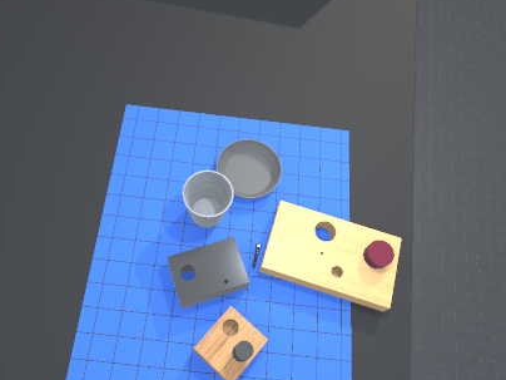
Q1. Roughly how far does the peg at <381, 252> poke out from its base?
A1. 22 millimeters

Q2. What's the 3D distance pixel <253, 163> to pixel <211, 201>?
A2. 112 millimeters

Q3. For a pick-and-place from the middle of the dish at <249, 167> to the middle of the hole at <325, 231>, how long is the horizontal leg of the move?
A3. 177 millimeters

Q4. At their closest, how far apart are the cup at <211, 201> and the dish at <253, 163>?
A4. 17 millimeters

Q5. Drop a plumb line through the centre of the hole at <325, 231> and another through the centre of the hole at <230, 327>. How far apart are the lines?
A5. 232 millimeters

